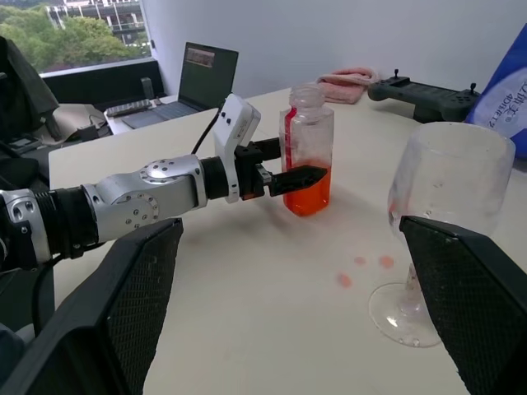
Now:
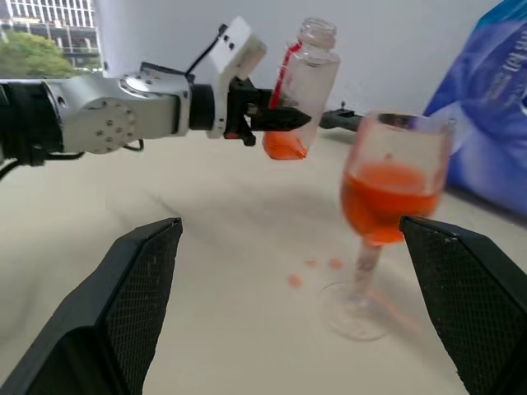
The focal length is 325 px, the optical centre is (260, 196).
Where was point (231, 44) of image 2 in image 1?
moved
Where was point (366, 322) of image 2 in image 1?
[417, 327]
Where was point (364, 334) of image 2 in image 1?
[415, 339]
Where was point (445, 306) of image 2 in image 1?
on the gripper
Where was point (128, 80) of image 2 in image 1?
moved
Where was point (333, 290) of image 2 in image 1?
[383, 290]
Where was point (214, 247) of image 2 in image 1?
[266, 245]
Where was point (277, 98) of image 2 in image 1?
moved
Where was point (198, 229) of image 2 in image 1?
[250, 225]
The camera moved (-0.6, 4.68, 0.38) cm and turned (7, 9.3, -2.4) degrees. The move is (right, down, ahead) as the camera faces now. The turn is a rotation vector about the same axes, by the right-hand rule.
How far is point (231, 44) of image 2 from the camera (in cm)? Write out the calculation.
Match in image 1: it moved, so can't triangulate
Depth by eye ≈ 33.9 cm
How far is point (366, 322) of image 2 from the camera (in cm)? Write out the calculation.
Match in image 1: (417, 327)
Lens distortion: small
Corrected for the turn = (417, 327) rotated by (-7, -9.3, 2.4) degrees = (357, 371)
Parallax in y = 371 − 322 = 49 px
Pixels from centre = 371 − 196 = 175 px
Depth = (focal length × move down − pixels from centre × move ahead) / parallax = (325 × 4.68 − 175 × 0.38) / 49 = (1521 − 66.5) / 49 = 1454.5 / 49 = 29.7 cm
